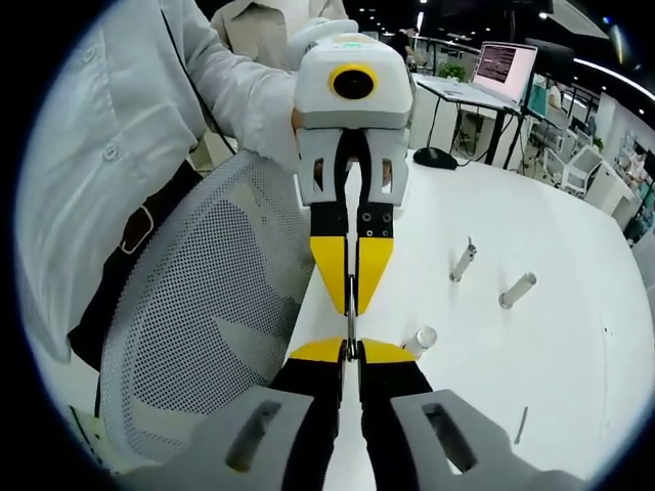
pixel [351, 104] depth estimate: 11.2 centimetres
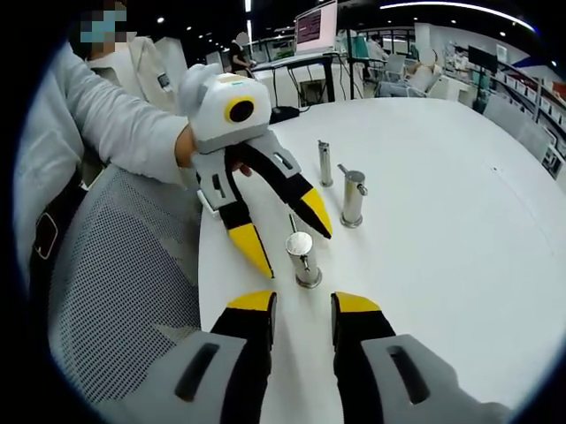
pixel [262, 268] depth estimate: 14.7 centimetres
